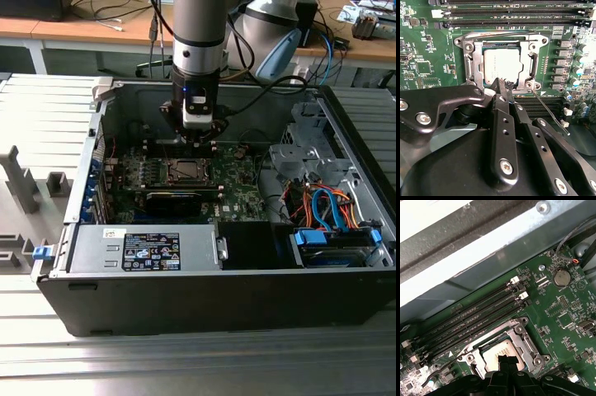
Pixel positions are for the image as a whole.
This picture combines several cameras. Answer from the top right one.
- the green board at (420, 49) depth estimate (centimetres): 17.7
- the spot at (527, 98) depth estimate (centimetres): 21.6
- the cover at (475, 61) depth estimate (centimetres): 18.0
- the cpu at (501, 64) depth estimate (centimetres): 18.3
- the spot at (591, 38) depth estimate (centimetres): 18.0
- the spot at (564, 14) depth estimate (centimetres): 16.4
